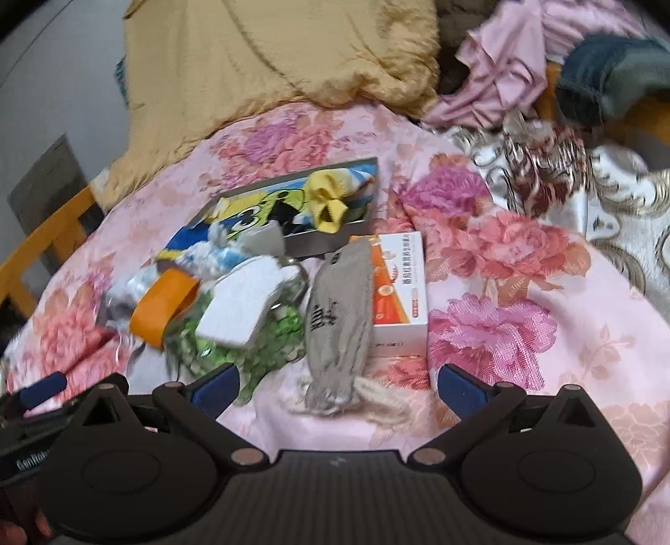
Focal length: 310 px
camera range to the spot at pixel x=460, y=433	6.4 centimeters
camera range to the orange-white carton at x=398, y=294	25.9 centimeters
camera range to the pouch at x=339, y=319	23.5 centimeters
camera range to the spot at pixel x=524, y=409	7.5 centimeters
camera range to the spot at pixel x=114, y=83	91.2 centimeters
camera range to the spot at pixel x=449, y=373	11.7 centimeters
